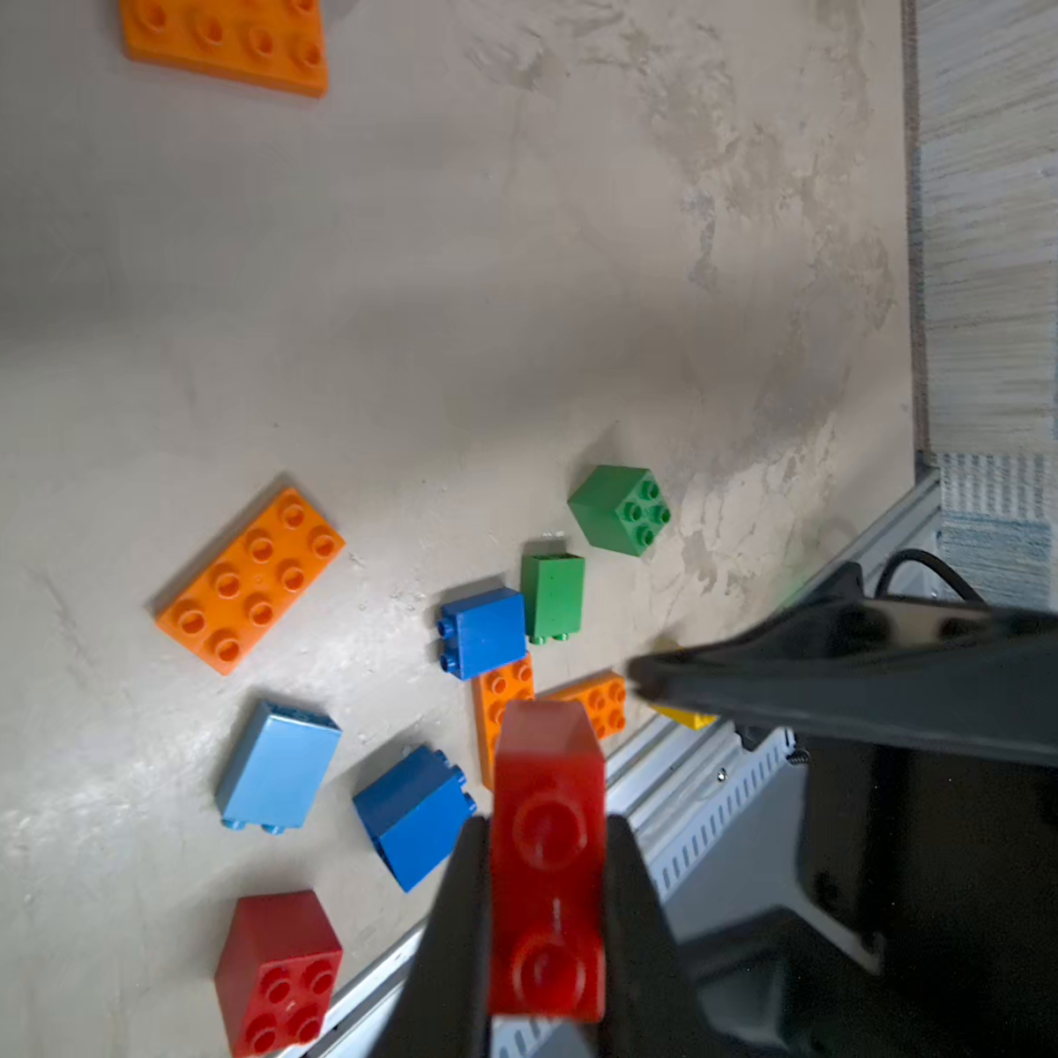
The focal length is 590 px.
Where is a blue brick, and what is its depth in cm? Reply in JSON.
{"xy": [286, 743], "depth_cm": 22.5}
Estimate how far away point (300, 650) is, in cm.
24.0
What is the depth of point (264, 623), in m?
0.219
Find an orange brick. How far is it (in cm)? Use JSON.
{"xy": [257, 578], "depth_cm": 22.0}
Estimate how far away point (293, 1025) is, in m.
0.211
